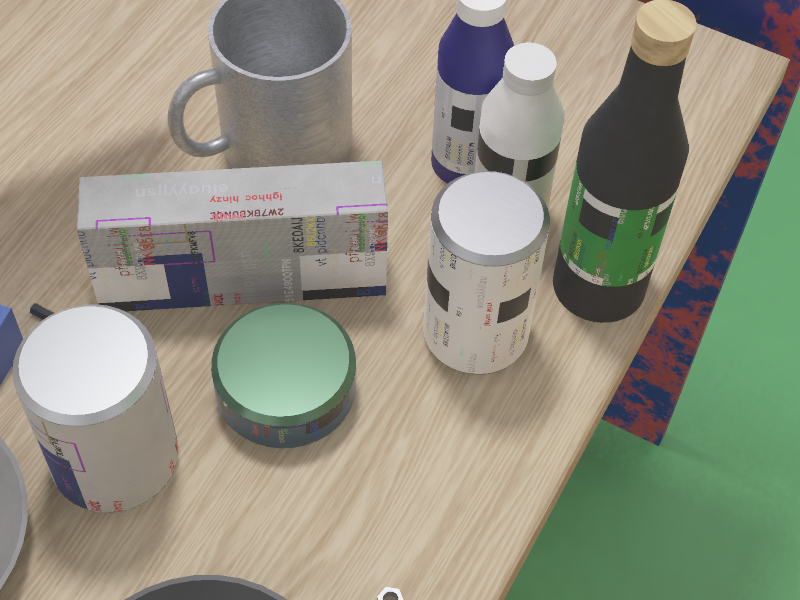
Question: the can located at 284,375 broader than 2in
True or false?
Answer: true

Question: What is the longest dimension of the box located at 235,235?
Answer: 7.1in

Question: Distance of the bottle located at 627,173 from the lens?
Answer: 28.9in

